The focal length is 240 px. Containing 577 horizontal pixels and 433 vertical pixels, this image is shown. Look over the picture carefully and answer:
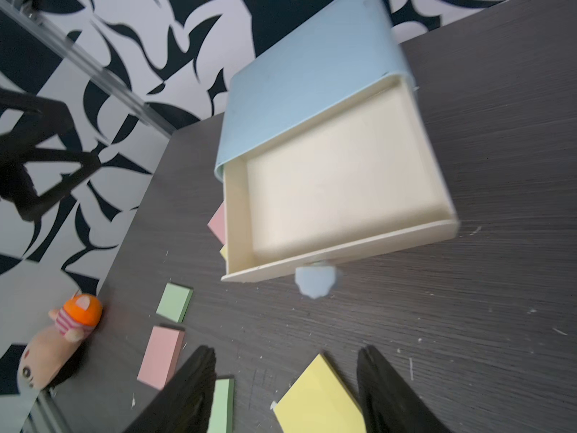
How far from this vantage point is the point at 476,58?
0.31 meters

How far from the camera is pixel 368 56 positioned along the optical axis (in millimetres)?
172

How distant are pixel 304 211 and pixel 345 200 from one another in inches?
1.42

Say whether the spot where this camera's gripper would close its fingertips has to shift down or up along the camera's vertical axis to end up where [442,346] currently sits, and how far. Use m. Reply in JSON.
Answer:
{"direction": "down", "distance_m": 0.057}

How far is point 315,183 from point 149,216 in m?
0.61

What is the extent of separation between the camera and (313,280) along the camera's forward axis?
0.533 ft

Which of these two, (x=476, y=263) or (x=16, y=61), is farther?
(x=16, y=61)

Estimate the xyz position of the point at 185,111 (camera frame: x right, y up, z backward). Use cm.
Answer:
(-31.3, 29.9, -74.5)

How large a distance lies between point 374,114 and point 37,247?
789 mm

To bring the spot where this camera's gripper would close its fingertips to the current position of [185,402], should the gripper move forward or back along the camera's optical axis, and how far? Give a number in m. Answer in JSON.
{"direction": "back", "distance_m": 0.026}

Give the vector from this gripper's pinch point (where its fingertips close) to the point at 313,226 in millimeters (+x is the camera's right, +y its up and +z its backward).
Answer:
(19, 44, -105)

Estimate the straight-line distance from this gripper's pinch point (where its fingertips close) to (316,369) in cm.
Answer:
19.3

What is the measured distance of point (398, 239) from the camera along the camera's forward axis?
0.461ft

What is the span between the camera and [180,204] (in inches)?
23.51

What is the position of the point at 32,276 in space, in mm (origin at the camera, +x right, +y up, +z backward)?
(-607, -132, -575)

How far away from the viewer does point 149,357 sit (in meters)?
0.41

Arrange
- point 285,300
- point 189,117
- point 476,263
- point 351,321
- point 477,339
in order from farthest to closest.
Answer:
point 189,117
point 285,300
point 351,321
point 476,263
point 477,339

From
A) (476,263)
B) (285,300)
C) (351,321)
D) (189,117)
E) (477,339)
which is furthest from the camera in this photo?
(189,117)

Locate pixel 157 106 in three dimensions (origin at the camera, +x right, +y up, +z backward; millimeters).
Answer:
(-410, 318, -762)

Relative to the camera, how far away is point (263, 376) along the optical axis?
0.966ft

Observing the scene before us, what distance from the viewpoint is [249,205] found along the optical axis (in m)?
0.24

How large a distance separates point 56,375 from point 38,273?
0.23 meters

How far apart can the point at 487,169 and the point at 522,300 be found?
12.4cm

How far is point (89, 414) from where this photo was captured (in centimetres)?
45.3

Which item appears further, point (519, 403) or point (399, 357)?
point (399, 357)

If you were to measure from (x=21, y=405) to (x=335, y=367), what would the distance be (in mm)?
782

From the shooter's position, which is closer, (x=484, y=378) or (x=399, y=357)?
(x=484, y=378)
